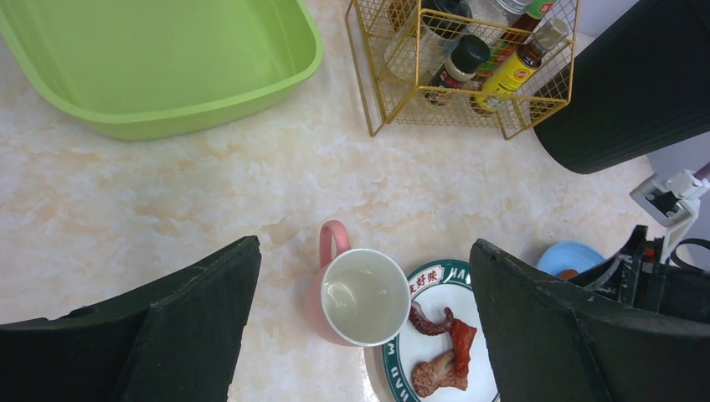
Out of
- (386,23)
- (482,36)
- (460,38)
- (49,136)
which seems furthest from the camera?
(386,23)

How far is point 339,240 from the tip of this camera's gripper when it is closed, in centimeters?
17.8

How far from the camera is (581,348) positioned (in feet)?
0.235

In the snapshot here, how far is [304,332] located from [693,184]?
14.67 inches

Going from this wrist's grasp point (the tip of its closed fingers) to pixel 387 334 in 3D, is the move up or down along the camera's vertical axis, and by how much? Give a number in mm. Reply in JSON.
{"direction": "down", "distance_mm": 93}

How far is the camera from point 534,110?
60.1cm

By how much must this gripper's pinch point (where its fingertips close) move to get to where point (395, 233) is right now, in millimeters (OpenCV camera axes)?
(44, 21, 307)

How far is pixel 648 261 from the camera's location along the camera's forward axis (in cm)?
31.0

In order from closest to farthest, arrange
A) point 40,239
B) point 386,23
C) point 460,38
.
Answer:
point 40,239 < point 460,38 < point 386,23

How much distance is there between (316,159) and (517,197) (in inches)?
12.70

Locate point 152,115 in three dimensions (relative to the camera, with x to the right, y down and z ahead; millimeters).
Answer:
(-180, -74, 311)

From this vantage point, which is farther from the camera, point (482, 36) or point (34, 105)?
point (482, 36)

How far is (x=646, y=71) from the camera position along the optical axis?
46.8cm

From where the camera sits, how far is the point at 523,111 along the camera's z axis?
0.626 m

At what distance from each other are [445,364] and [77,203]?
40.9 cm

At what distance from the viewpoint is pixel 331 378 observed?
367 millimetres

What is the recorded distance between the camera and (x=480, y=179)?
0.545 metres

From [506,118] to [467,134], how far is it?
0.328 feet

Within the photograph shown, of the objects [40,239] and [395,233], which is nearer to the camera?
[40,239]

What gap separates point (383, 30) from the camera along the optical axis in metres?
0.567

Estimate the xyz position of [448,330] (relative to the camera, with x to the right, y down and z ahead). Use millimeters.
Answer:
(101, 150, 418)

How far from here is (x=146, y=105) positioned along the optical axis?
15.30 inches

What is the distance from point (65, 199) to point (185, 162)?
0.360ft

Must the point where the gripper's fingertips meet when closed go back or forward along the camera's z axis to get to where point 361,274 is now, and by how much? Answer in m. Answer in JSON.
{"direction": "forward", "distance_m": 0.208}

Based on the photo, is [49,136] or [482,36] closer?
[49,136]

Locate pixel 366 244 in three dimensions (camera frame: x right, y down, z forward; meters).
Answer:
(0.006, 0.052, 0.436)

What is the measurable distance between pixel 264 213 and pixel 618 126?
1.688 feet
